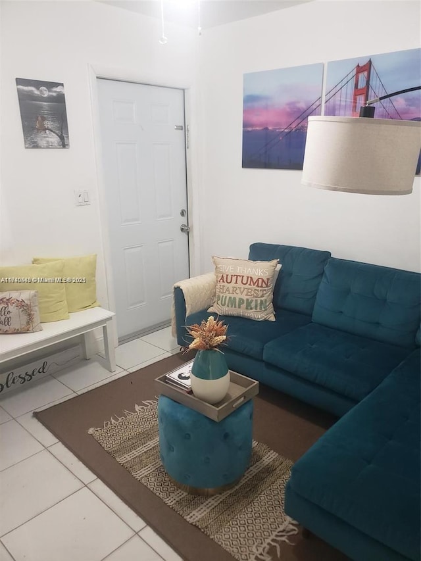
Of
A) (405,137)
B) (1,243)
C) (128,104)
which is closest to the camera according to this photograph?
(405,137)

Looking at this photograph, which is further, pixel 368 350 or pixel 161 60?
pixel 161 60

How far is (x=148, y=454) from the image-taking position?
7.47ft

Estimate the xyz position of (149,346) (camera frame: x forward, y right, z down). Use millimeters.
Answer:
(3631, -535, 584)

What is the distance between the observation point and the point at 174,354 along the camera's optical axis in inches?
136

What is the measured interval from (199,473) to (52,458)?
888 millimetres

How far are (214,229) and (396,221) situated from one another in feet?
5.74

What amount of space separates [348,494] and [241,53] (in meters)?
3.34

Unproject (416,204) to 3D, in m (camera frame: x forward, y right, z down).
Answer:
(2.73, 1.36, -0.50)

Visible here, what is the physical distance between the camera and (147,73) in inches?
134

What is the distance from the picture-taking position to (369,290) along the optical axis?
2688mm

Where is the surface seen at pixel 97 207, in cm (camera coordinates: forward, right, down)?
(328, -90, -58)

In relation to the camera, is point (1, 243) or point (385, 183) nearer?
point (385, 183)

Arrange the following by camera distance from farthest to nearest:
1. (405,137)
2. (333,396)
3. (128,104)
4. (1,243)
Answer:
(128,104) → (1,243) → (333,396) → (405,137)

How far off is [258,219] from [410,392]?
2.07m

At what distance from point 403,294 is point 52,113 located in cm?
264

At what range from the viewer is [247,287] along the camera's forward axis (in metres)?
2.99

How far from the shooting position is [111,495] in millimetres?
2031

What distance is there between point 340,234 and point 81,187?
2.01 meters

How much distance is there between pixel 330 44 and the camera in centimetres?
292

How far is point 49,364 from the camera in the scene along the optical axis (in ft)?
10.2

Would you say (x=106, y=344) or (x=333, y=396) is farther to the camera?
(x=106, y=344)

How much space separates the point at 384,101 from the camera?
2744 millimetres
